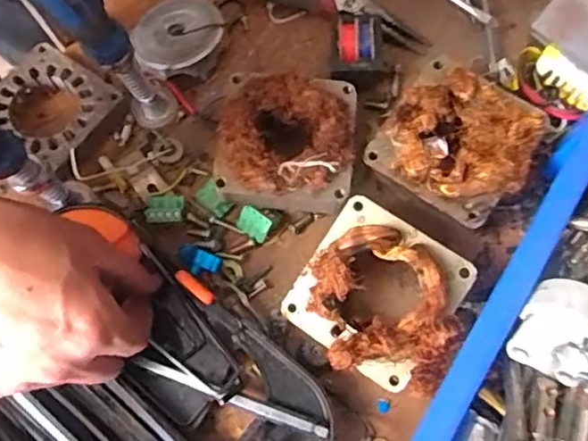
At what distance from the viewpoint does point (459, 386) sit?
10.35 inches

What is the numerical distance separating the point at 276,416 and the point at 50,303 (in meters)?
0.14

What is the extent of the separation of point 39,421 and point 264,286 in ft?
0.47

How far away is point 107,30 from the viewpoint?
298mm

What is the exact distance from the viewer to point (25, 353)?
0.858 feet

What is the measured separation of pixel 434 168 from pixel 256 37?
166 mm

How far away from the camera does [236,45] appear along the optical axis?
412 millimetres

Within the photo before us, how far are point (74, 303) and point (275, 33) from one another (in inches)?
9.52

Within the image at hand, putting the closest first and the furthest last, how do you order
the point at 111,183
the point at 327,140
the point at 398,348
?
1. the point at 398,348
2. the point at 327,140
3. the point at 111,183

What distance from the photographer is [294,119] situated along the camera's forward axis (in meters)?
0.36

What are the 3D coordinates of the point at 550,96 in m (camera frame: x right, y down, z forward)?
(0.156, -0.075, 0.357)

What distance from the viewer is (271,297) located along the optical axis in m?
0.36

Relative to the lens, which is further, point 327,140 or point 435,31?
point 435,31

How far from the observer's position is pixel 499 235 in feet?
1.23

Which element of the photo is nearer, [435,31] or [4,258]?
[4,258]

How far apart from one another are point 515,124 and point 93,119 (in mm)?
258

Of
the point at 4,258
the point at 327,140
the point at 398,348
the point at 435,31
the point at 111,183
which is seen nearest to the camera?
the point at 4,258

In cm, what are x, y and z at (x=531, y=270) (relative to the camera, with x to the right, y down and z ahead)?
(11.2, 2.3, 27.6)

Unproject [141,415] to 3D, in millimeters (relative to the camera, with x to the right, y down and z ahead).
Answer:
(-83, 107, 326)

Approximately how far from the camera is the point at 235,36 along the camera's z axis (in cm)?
41.3

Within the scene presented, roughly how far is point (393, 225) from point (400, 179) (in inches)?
1.25

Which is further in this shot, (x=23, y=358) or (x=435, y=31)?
(x=435, y=31)

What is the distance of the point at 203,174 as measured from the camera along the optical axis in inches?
15.09
